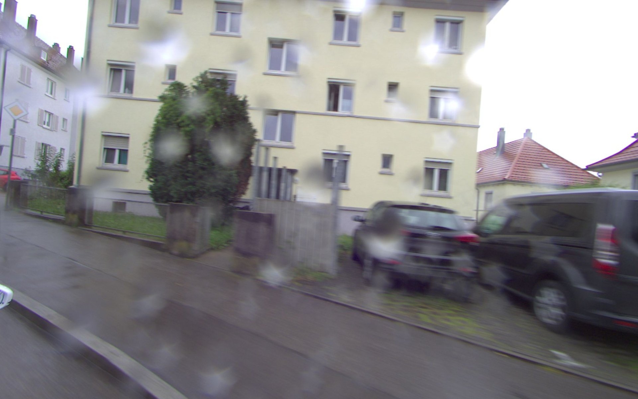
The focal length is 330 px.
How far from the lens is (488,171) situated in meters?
30.7

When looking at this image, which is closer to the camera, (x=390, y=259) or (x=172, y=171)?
(x=390, y=259)

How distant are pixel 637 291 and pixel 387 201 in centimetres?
968

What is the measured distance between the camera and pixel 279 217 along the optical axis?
229 inches

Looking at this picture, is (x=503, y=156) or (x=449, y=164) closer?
(x=449, y=164)

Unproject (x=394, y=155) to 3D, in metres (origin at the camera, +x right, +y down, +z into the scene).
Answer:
(2.98, -2.02, 13.09)

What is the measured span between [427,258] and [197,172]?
6682mm

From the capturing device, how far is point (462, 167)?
1307 centimetres

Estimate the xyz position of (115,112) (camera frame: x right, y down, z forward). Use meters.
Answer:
(-8.22, -3.72, 13.16)

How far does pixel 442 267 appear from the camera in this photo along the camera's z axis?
5078 mm

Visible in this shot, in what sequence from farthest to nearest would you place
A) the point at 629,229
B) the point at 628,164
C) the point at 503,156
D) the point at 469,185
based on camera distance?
the point at 503,156 > the point at 628,164 > the point at 469,185 > the point at 629,229

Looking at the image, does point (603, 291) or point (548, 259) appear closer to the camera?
point (603, 291)

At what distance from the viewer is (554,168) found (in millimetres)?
27838

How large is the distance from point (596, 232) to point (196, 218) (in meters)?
6.10

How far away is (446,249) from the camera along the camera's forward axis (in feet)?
16.3

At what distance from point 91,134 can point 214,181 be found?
25.5 ft

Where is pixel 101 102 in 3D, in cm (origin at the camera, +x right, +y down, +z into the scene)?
(-879, -409, 1317)

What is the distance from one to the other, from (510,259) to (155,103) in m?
13.4

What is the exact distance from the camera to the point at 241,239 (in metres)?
5.51

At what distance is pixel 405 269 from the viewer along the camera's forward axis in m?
4.93

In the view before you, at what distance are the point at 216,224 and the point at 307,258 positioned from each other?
4875mm

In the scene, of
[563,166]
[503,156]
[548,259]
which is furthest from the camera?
[503,156]

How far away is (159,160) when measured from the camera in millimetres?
9269
